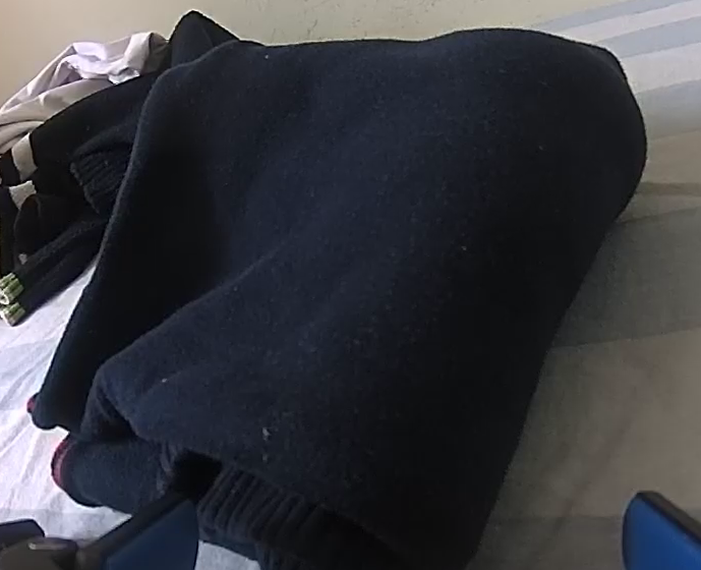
The range offset of the spot at pixel (687, 133) beyond the spot at pixel (315, 168) is 4.6 centimetres.
In this photo, of the spot at pixel (200, 241) and the spot at pixel (666, 382), the one closer to the camera is the spot at pixel (666, 382).
Looking at the spot at pixel (78, 82) and the spot at pixel (645, 512), what sits nearer the lens is the spot at pixel (645, 512).
The distance from the camera to the spot at pixel (347, 331) is 15.4 centimetres.
The 3D distance between the spot at pixel (666, 382) and the spot at pixel (645, 512) comes to 6.2 centimetres.
Measured point to point, the spot at pixel (347, 331) and the spot at pixel (687, 133) are 17.5 centimetres apart.
